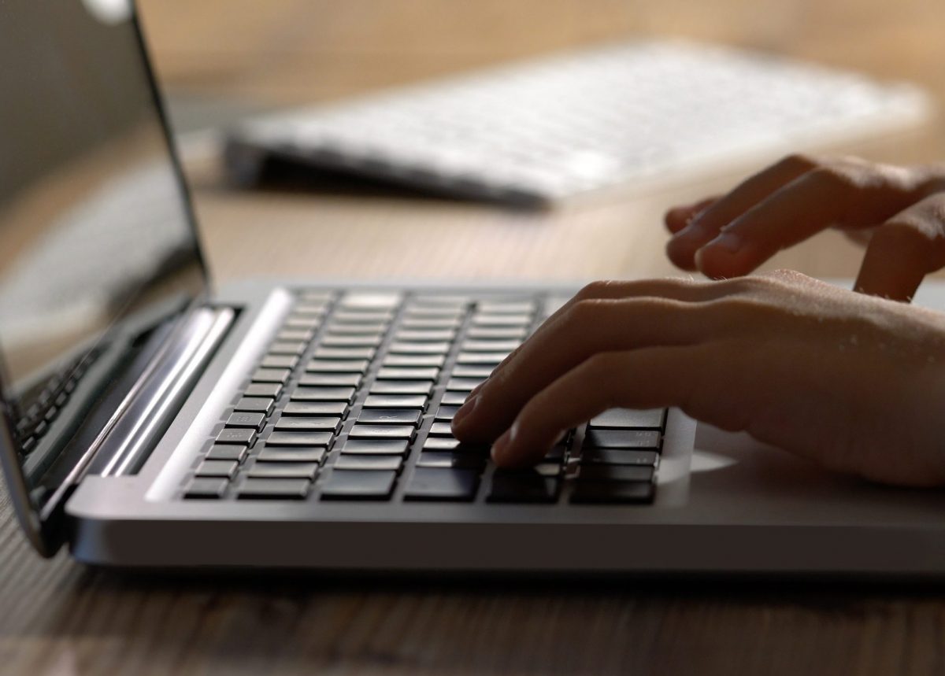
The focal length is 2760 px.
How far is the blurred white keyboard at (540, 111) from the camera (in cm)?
112.9
